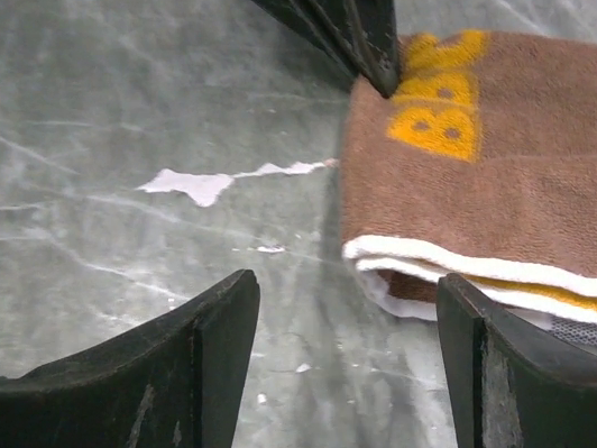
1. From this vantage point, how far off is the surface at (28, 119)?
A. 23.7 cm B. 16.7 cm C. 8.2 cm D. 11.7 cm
A
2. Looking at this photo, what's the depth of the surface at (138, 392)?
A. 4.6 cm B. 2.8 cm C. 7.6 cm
C
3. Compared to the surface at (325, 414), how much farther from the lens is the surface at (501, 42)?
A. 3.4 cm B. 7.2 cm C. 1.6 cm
A
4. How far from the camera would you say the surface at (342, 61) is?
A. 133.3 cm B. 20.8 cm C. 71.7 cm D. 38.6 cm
B
